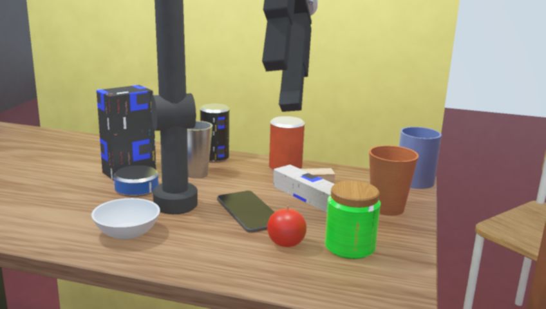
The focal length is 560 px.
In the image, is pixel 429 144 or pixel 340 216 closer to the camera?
pixel 340 216

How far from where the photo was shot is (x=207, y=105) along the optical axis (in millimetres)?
1259

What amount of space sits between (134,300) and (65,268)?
45.62 inches

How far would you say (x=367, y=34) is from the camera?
1447 millimetres

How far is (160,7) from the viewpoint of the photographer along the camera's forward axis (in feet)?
2.994

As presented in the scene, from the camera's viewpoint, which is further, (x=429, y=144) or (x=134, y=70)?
(x=134, y=70)

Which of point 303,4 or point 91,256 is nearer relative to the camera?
point 303,4

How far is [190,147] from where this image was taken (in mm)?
1142

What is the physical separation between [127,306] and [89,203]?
102.8 cm

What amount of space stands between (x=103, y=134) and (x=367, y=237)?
584 millimetres

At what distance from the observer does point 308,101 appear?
60.86 inches

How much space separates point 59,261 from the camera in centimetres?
84.4

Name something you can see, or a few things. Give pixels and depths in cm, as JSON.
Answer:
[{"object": "can", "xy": [136, 180], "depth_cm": 106.3}, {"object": "cup", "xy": [392, 176], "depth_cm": 99.8}, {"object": "phone", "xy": [246, 210], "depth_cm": 101.7}]

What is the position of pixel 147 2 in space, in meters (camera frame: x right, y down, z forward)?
(-0.354, -0.428, 1.578)

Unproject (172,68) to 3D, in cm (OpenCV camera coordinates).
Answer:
(-16.7, -14.4, 93.8)

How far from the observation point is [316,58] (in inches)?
59.12

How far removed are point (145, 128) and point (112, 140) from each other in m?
0.074

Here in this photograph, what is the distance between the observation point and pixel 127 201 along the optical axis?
97.3 centimetres
